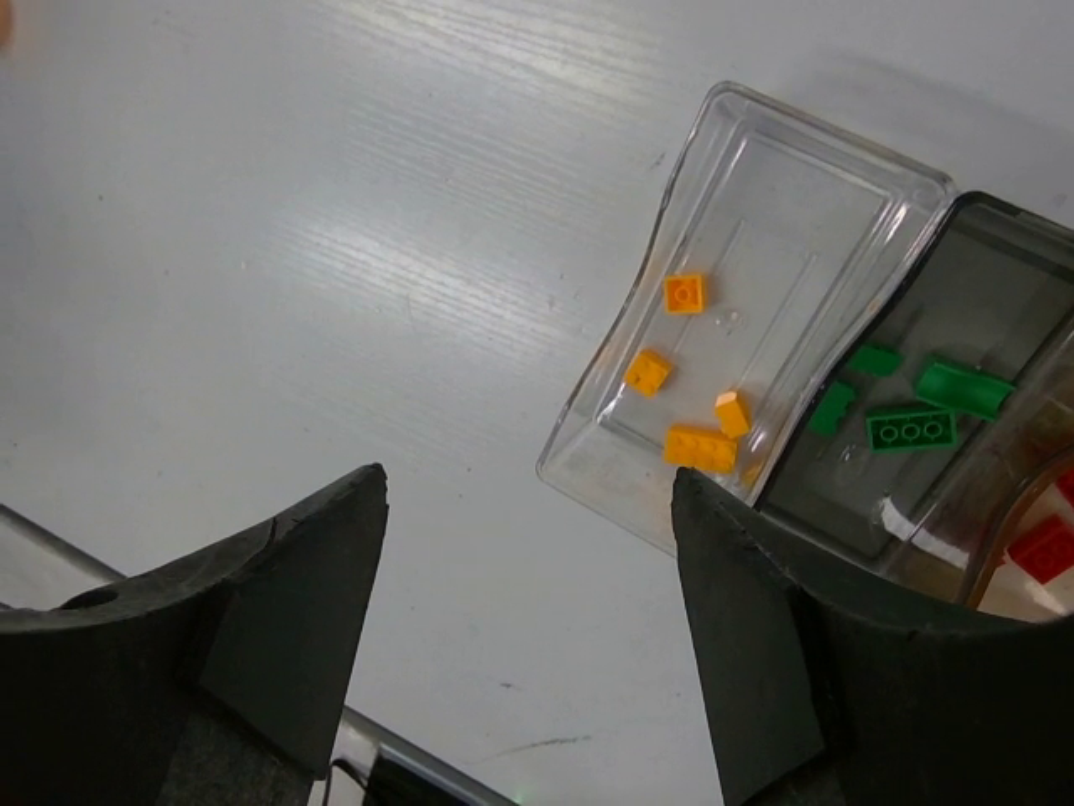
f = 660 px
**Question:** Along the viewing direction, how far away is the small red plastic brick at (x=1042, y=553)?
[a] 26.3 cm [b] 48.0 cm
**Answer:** a

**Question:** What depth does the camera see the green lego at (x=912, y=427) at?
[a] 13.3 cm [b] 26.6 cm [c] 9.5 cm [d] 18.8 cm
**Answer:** b

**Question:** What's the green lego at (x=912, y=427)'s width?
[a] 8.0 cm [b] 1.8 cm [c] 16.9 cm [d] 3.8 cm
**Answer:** b

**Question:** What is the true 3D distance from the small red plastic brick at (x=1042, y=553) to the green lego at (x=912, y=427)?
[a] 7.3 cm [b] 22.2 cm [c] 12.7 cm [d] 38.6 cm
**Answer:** a

